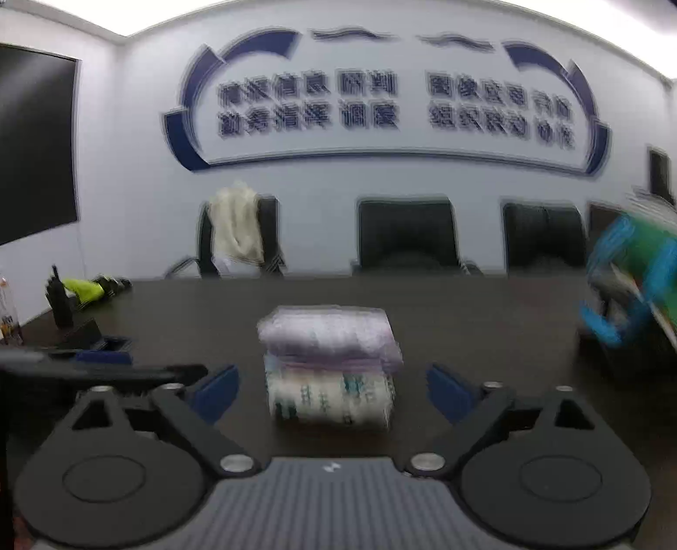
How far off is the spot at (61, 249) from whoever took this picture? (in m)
1.68 m
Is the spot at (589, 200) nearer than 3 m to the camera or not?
yes
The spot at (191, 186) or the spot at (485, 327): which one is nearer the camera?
the spot at (485, 327)
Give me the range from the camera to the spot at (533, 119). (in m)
1.92 m
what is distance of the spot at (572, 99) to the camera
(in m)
1.80 m
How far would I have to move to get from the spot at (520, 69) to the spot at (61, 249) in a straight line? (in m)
3.59 m
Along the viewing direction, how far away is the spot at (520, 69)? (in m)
1.81 m
